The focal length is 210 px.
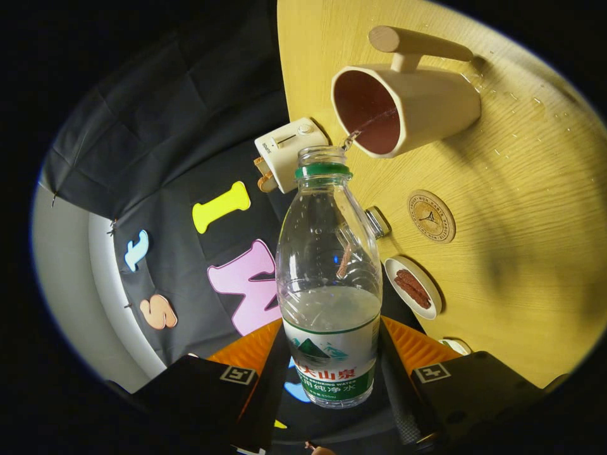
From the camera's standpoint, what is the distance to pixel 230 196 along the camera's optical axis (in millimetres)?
860

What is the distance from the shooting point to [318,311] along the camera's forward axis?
96 mm

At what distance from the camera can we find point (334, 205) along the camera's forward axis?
10.3cm

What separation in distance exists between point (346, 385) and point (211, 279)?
2.601ft

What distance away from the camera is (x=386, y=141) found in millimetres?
118

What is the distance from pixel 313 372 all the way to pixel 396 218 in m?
0.339

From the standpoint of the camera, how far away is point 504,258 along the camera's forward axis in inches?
5.59

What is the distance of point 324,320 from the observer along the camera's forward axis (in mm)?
94

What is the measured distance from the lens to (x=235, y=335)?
679 mm

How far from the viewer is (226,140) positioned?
3.080ft

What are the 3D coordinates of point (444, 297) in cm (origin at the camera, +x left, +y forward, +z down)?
(-27.5, 32.0, 16.2)

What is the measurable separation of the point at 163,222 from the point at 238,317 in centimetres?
69.1

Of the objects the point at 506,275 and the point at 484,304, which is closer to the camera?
the point at 506,275

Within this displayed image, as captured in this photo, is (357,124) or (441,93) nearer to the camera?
(441,93)

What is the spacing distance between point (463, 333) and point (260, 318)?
0.644 meters

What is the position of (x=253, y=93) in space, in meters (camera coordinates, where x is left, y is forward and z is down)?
(0.263, 0.746, -0.708)

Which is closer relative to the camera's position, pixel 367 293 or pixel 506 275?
pixel 367 293

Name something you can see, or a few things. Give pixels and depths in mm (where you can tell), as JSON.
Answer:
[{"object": "bottle", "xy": [329, 278], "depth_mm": 98}, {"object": "wooden table", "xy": [546, 209]}, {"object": "cup", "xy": [404, 107], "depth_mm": 70}, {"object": "round coaster", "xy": [430, 216], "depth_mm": 252}, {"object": "small dish", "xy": [412, 287]}, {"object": "white box", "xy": [288, 151], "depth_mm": 435}]
